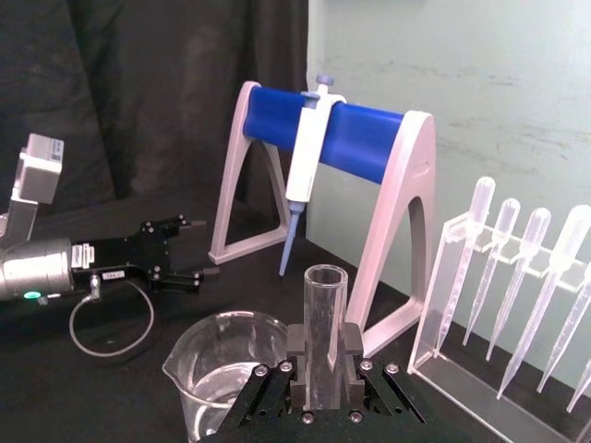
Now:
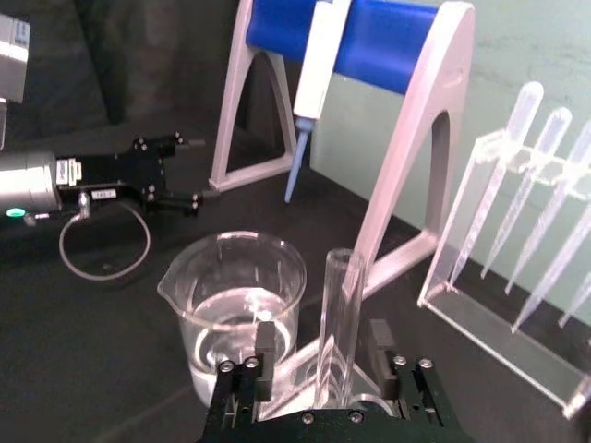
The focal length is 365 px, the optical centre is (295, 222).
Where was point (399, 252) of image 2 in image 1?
[388, 320]
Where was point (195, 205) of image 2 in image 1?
[196, 283]
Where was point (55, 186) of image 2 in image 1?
[70, 270]
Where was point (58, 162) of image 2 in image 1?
[73, 248]
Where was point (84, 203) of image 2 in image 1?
[95, 284]
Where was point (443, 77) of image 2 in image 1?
[412, 170]
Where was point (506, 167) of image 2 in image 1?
[473, 246]
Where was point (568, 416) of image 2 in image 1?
out of view
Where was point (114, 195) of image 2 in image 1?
[122, 275]
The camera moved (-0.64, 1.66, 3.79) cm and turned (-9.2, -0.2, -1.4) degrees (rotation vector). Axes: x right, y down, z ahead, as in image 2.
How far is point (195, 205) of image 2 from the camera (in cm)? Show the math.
Match in image 1: (196, 283)
Lens distortion: small
Without the rotation = (196, 283) rotated by (9.2, 0.2, 1.4) degrees = (198, 221)
Shift in y = 221 - 205 = 16 px
Pixels from centre = 221 - 222 = -1 px
Depth = (focal length * move down - pixels from centre * move ahead) / shift = (365 * 1.66 - (-1) * 3.79) / 16 = (605.9 - (-3.79)) / 16 = 609.69 / 16 = 38.1 cm
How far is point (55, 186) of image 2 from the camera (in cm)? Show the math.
Match in image 1: (70, 270)
Lens distortion: small
Without the rotation = (70, 270) rotated by (9.2, 0.2, 1.4) degrees = (73, 206)
Shift in y = 206 - 186 = 20 px
Pixels from centre = 206 - 222 = -16 px
Depth = (focal length * move down - pixels from centre * move ahead) / shift = (365 * 1.66 - (-16) * 3.79) / 20 = (605.9 - (-60.64)) / 20 = 666.54 / 20 = 33.3 cm
